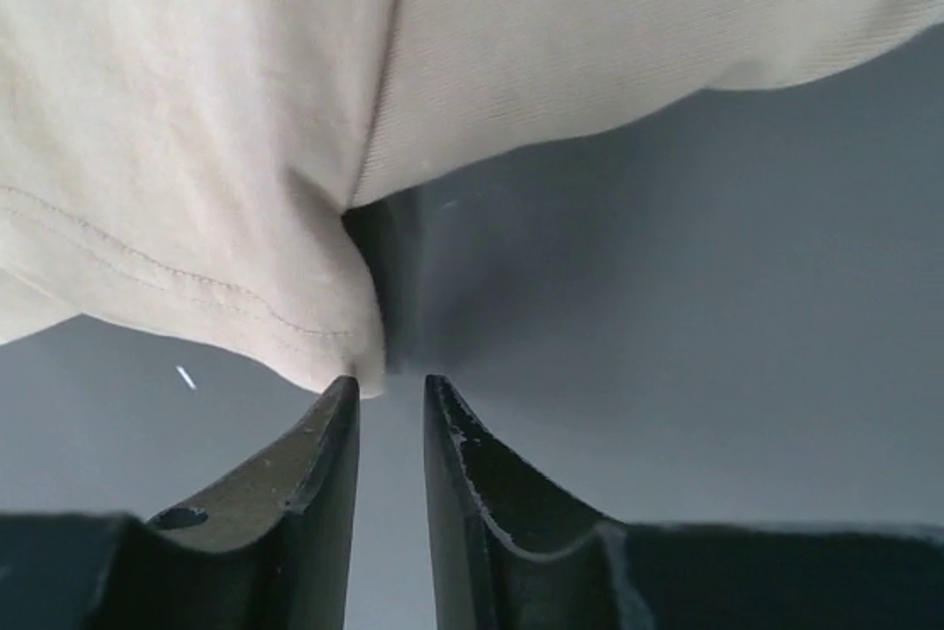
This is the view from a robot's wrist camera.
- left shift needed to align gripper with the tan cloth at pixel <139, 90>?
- yes
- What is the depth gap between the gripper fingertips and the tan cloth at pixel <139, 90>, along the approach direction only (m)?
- Approximately 0.042m.
